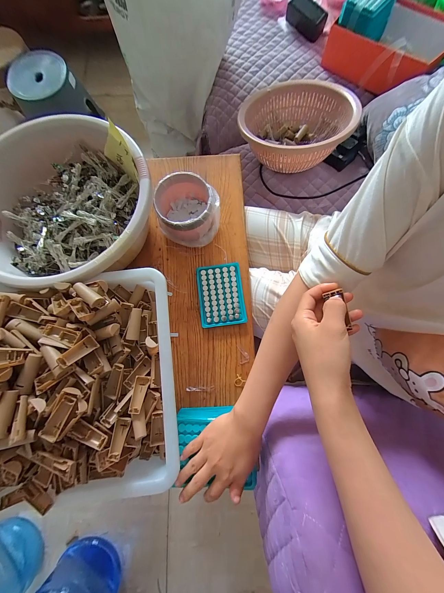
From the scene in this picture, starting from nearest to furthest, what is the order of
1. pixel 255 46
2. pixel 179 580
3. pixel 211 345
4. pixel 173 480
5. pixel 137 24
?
1. pixel 173 480
2. pixel 211 345
3. pixel 137 24
4. pixel 255 46
5. pixel 179 580

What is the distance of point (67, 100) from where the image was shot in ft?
3.158

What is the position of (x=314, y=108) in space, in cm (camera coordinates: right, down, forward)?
(25.5, -51.9, 58.4)

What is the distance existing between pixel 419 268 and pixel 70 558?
1.280 m

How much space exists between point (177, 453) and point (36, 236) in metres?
0.438

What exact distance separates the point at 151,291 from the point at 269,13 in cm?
99.6

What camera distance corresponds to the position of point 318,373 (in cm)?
20.1

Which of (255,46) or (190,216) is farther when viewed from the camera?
(255,46)

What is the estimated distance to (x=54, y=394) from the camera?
271 mm

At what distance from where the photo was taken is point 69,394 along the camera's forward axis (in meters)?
0.262

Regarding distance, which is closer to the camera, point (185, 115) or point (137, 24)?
point (137, 24)

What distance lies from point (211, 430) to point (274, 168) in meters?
0.610

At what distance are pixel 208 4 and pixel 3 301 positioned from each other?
0.829 meters

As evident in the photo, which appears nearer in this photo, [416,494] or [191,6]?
[416,494]

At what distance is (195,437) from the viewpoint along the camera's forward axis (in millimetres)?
327

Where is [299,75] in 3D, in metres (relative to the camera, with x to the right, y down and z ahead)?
(0.240, -0.680, 0.651)

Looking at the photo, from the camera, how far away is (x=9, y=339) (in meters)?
0.276

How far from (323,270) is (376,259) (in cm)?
5.4

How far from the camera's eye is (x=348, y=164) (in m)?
0.589

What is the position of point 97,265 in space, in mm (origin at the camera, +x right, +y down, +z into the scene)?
(-197, -49, 336)

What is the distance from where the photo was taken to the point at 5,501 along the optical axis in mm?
273

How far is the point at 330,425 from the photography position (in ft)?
0.605

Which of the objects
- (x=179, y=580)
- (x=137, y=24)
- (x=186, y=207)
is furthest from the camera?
(x=179, y=580)
